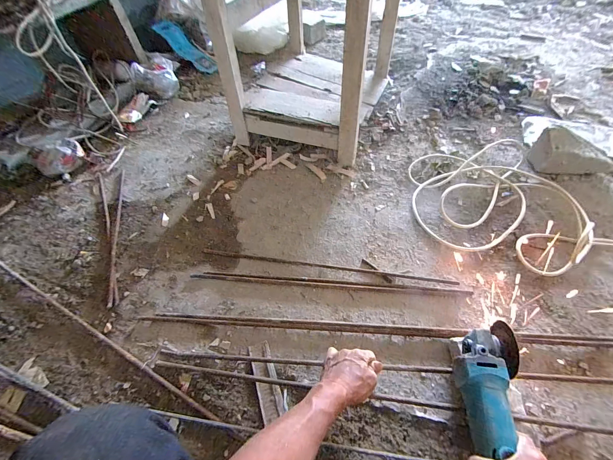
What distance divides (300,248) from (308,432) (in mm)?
457

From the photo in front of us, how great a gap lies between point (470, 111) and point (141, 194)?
1.264 metres

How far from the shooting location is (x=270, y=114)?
3.167 ft

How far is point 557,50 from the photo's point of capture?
145.2cm

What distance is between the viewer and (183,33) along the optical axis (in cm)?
153.7

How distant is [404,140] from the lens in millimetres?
1033

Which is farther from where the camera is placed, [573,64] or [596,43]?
[596,43]

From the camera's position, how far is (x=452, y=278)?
679mm

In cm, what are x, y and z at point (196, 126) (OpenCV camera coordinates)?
(-46.0, -43.1, 117.9)

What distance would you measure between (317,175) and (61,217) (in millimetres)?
835

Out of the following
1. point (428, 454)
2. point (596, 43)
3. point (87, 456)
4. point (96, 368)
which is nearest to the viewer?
point (87, 456)

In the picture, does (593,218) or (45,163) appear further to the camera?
(45,163)

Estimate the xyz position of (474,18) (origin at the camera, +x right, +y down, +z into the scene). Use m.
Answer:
(1.073, -1.346, 1.782)

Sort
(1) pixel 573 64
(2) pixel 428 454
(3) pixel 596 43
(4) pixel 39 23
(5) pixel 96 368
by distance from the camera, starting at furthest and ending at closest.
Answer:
(3) pixel 596 43 → (1) pixel 573 64 → (4) pixel 39 23 → (5) pixel 96 368 → (2) pixel 428 454

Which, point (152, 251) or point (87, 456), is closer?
point (87, 456)

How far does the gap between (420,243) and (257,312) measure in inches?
18.10

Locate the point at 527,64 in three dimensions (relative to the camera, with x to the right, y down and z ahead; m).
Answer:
(1.058, -0.788, 1.332)

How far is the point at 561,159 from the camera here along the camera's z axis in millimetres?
833

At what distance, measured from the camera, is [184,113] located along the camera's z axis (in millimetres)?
1239

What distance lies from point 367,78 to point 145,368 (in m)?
1.264

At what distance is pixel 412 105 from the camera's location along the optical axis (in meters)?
1.160

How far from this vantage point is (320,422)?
37.3cm
